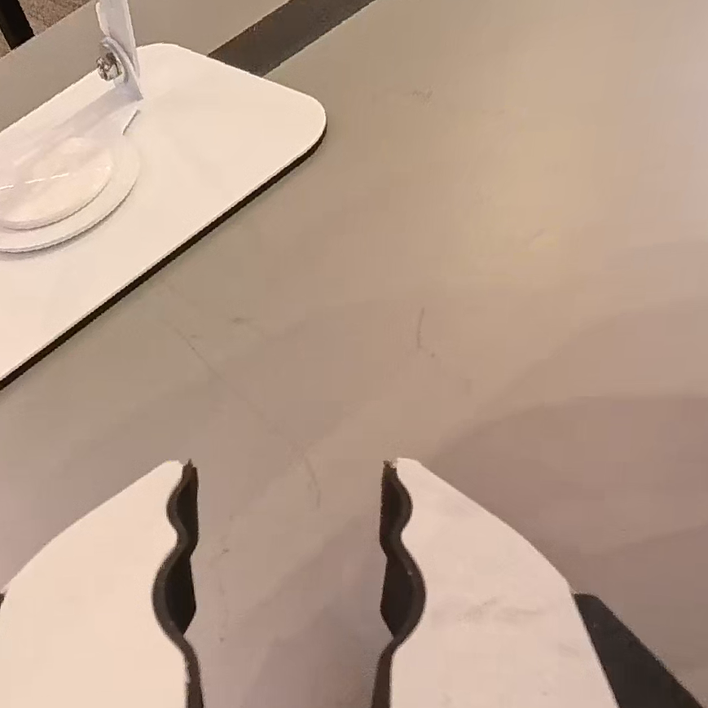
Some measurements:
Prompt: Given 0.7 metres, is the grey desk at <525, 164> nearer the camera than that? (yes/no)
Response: Yes

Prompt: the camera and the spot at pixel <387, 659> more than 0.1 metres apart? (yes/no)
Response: No

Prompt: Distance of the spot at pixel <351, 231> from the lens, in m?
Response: The camera is 0.280 metres from the spot at pixel <351, 231>.

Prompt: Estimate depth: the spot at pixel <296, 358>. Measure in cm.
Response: 23.7 centimetres.

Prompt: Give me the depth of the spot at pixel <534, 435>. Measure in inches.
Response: 7.9 inches.

